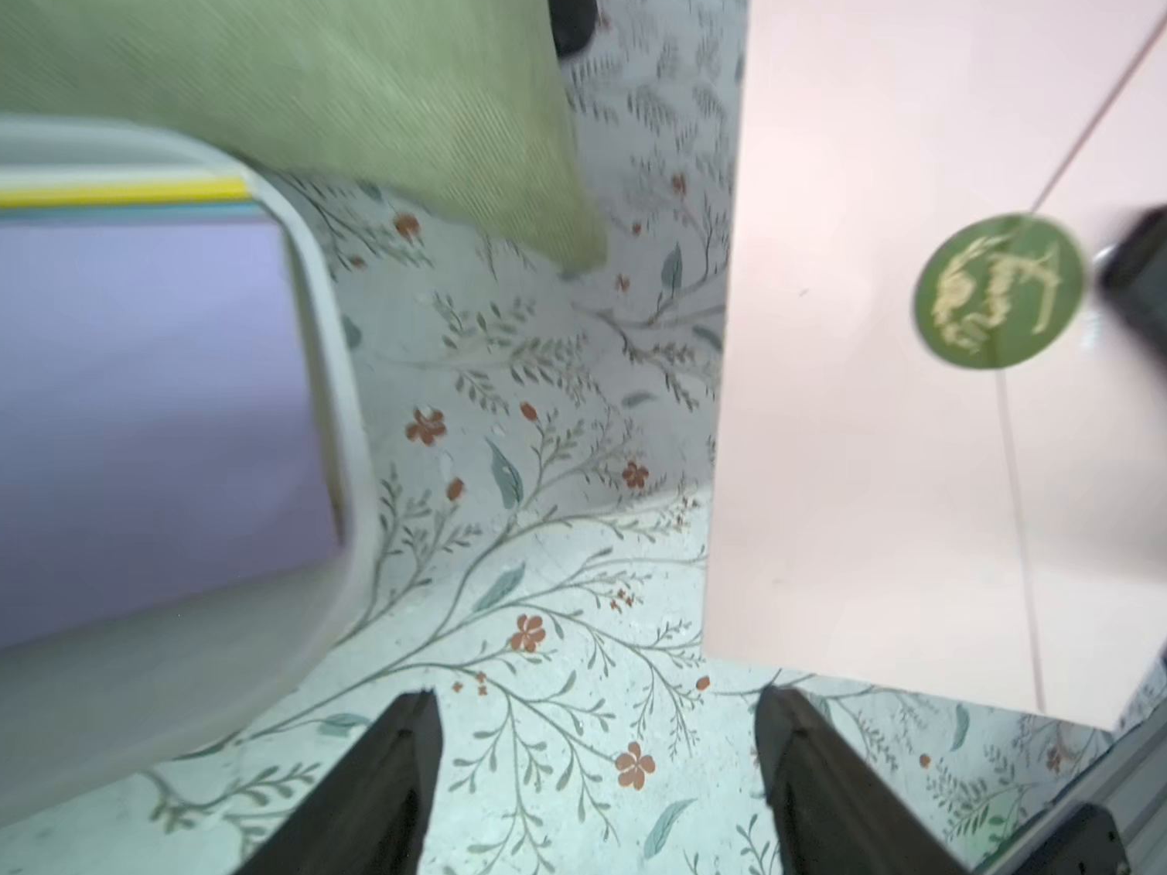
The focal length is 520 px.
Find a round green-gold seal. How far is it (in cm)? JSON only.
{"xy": [1001, 285], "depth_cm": 9.5}
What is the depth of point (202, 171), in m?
0.14
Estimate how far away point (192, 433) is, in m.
0.14
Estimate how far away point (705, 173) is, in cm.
31.7
